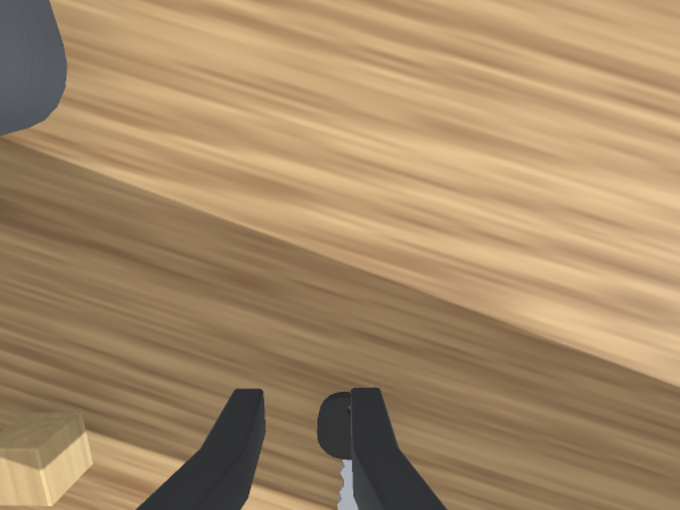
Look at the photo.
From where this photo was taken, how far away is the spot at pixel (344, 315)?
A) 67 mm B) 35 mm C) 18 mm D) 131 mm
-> D
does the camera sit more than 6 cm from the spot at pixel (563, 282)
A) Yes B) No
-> A
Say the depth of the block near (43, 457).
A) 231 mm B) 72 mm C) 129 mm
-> C
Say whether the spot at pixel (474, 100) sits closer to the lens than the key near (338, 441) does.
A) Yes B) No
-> A
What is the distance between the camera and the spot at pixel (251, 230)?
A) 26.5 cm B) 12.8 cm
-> B
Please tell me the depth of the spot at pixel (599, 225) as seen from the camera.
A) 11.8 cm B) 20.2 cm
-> A
